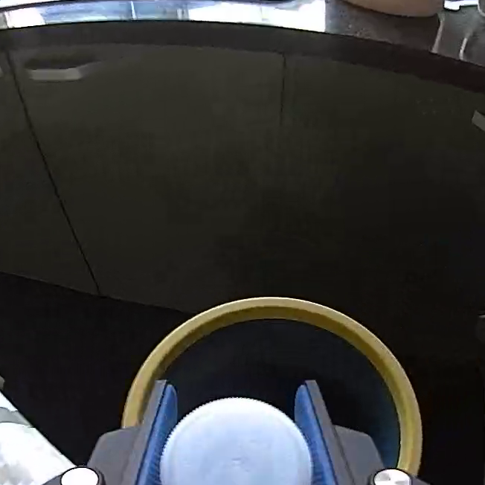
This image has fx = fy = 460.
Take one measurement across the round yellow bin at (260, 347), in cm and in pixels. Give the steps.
Actual size ≈ 22.0 cm
Opposite edges: (151, 353), (415, 396)
Size in the image = √((415 − 151)² + (396 − 353)²) = 267 px
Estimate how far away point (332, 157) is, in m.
0.597
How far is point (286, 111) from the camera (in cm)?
55.1
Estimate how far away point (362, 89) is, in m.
0.496
